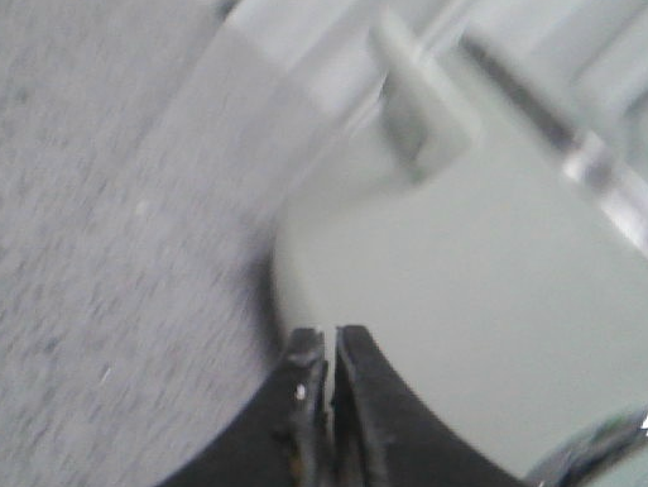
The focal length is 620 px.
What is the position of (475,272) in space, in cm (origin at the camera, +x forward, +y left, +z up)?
(21.1, -5.1, -1.0)

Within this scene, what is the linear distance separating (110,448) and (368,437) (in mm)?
132

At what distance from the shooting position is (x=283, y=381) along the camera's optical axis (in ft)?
0.299

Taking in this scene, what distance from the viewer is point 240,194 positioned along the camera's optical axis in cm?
36.7

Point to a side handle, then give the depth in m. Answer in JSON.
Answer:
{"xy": [423, 117], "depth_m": 0.215}

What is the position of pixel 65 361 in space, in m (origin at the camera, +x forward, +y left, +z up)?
(0.193, 0.079, -0.036)

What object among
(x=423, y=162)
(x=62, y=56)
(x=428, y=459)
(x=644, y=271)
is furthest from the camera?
(x=62, y=56)

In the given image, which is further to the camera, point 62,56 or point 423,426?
point 62,56

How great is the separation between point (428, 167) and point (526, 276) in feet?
0.167

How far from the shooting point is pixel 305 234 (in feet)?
0.851

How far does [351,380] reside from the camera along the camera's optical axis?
0.299 ft

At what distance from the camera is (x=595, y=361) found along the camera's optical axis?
197mm

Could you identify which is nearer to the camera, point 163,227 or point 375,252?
point 375,252

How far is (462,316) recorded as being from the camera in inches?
8.30

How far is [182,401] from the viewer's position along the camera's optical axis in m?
0.217

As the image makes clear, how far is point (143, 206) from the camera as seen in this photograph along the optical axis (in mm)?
283

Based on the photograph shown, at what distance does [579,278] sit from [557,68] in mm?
529

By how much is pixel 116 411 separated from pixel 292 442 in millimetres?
137
